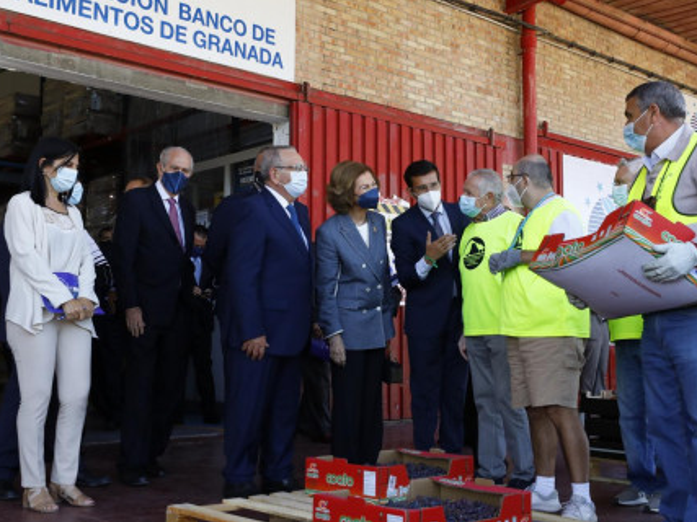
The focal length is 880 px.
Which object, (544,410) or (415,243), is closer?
(544,410)

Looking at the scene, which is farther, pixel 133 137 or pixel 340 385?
pixel 133 137

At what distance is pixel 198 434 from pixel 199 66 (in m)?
3.16

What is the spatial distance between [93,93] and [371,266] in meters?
7.80

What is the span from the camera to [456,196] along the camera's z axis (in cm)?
994

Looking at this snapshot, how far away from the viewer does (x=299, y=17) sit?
328 inches

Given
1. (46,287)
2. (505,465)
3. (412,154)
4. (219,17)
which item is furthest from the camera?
(412,154)

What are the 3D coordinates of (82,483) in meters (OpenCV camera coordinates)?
(-1.52, 1.28, 5.06)

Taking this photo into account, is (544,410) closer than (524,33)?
Yes

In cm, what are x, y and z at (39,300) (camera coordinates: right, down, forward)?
(-148, 19, 423)

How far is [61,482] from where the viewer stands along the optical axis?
447 cm

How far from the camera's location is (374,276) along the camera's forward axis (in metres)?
4.88

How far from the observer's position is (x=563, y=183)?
36.6 feet

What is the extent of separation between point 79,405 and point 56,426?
269 millimetres

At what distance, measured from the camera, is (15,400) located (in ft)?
15.1

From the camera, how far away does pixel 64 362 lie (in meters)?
4.39

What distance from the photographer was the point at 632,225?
117 inches

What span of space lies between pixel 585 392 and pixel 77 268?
147 inches

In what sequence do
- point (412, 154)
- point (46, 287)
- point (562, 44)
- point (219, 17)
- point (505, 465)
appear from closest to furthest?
point (46, 287), point (505, 465), point (219, 17), point (412, 154), point (562, 44)

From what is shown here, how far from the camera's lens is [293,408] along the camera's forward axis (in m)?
4.84

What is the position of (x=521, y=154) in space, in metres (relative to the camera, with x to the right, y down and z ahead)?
(2.10, -1.30, 10.69)

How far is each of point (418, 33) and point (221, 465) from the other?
5.44m

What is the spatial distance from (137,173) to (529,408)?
8293 millimetres
